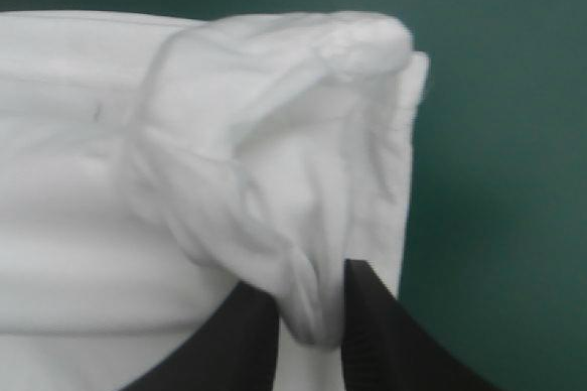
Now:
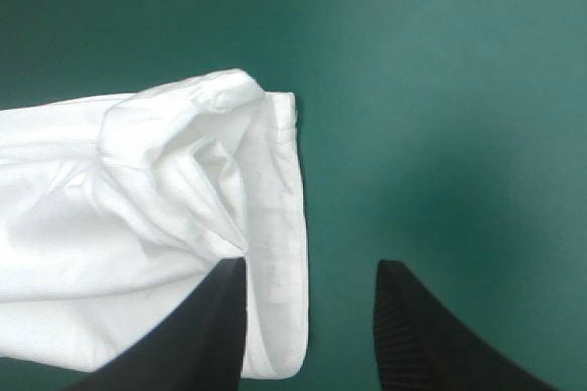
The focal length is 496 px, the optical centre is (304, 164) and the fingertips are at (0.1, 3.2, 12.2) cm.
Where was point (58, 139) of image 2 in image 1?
[18, 72]
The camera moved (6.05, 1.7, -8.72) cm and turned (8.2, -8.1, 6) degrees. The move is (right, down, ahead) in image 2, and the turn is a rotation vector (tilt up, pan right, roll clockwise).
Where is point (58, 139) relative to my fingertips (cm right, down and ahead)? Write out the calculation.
In image 1: (18, 72)
Lens distortion: small
Without the rotation = (18, 72) rotated by (-8.2, 8.1, -6) degrees = (104, 172)
Disparity in x = 104 - 58 = 46 px
Pixels from centre = 104 - 304 = -200 px
Depth = (focal length · move right - pixels from centre · move ahead) / disparity = (496 · 6.05 - (-200) · (-8.72)) / 46 = (3000.8 - 1744) / 46 = 1256.8 / 46 = 27.3 cm
Right of the camera ≈ -13.4 cm
Down from the camera ≈ -1.4 cm
From the fingertips = (right, down, depth) - fingertips = (-13.4, -1.4, 27.3) - (0.1, 3.2, 12.2) = (-13.5, -4.6, 15.1) cm
Would the fingertips close on that exact spot? no
